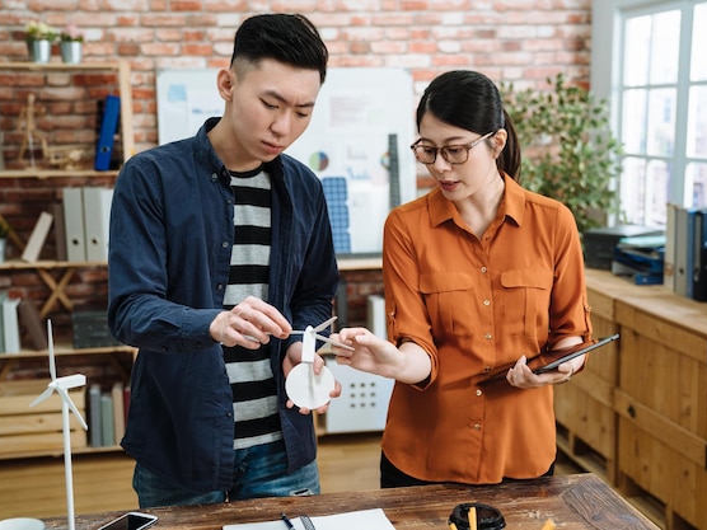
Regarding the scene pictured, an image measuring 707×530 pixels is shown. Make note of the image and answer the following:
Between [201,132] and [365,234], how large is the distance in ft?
8.91

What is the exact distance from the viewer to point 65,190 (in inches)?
160

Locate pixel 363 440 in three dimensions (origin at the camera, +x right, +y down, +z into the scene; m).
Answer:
(0.05, 0.91, 4.41)

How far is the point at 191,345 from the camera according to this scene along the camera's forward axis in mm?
1537

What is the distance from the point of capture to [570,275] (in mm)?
1904

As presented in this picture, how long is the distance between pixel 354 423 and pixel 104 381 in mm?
1329

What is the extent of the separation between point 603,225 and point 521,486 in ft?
9.81

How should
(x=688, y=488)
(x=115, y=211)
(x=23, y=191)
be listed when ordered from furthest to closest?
(x=23, y=191)
(x=688, y=488)
(x=115, y=211)

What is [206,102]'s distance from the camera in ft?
14.1

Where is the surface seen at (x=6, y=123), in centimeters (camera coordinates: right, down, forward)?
(-173, -70, 426)

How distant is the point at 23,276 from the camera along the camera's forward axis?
438 centimetres

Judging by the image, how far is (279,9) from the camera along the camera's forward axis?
434 centimetres

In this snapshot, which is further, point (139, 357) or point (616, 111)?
point (616, 111)

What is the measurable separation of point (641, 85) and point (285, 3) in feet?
6.04

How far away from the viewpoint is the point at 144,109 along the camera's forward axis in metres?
4.34

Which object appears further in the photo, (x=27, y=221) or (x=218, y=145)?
(x=27, y=221)

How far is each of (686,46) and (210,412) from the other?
3.01m

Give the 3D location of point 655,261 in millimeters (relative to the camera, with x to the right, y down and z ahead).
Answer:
(1264, -16, 3534)

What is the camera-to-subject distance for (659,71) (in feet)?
13.3

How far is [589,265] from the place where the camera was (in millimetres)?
3951

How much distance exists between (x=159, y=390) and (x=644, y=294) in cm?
226

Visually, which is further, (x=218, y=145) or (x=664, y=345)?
(x=664, y=345)

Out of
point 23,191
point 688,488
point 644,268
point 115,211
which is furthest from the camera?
point 23,191
